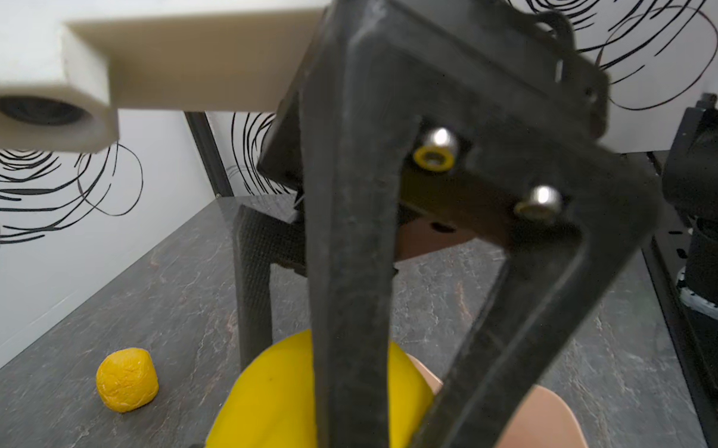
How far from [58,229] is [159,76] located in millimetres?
640

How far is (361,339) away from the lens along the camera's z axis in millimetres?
62

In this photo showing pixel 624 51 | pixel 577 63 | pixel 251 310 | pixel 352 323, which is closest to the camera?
pixel 352 323

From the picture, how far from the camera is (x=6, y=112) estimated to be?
8.4 centimetres

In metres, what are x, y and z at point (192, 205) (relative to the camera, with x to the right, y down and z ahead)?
(-0.355, -0.035, 0.821)

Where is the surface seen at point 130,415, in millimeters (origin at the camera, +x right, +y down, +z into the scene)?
(-223, 175, 369)

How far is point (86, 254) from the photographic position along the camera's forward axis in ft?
2.04

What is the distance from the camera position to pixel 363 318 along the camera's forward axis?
0.06m

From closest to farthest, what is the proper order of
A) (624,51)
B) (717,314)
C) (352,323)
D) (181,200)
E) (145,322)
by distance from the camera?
(352,323)
(717,314)
(145,322)
(624,51)
(181,200)

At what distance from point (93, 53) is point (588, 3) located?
2.027 ft

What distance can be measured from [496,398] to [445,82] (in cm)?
5.0

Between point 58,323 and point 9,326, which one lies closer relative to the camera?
point 9,326

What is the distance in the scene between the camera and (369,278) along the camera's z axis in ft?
0.20

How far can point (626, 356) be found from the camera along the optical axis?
1.072ft

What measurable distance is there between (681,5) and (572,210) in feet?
2.01

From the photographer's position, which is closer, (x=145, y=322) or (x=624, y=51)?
(x=145, y=322)

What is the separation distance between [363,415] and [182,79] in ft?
0.29

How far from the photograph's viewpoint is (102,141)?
99mm

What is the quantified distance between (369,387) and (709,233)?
0.36 metres

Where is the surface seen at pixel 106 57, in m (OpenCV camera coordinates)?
(-0.059, -0.036, 0.090)

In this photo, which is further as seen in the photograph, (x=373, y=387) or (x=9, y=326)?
(x=9, y=326)

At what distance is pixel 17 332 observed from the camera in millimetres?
529

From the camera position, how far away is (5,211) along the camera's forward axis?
1.721 feet
